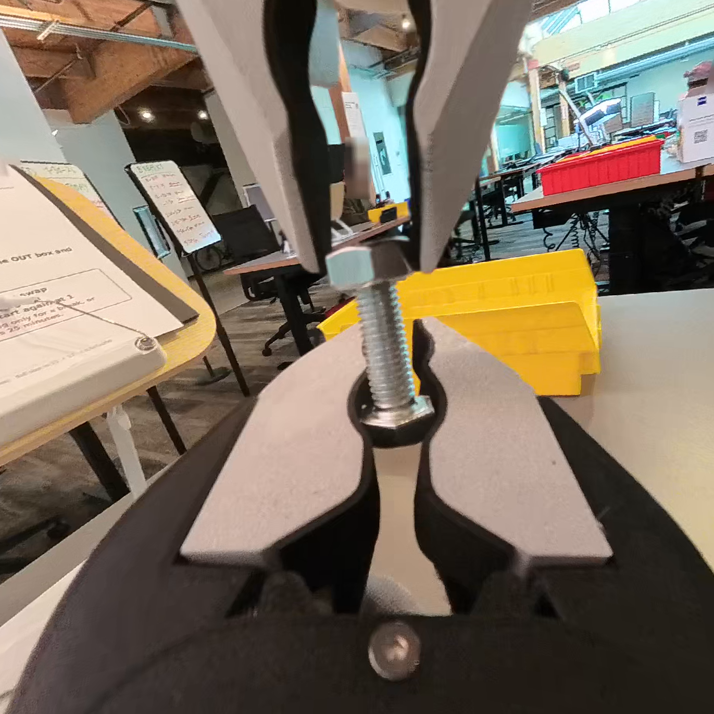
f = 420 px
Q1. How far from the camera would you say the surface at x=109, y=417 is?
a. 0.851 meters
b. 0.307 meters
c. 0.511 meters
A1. b

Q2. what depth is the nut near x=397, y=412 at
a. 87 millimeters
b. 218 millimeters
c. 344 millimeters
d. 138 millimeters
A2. a

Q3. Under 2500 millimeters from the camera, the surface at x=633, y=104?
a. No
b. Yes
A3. a

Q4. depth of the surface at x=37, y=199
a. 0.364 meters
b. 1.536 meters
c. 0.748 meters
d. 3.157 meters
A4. a

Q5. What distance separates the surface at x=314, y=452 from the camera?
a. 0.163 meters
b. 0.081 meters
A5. b

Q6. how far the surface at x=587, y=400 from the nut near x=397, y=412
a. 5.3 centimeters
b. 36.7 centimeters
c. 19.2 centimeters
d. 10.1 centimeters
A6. b

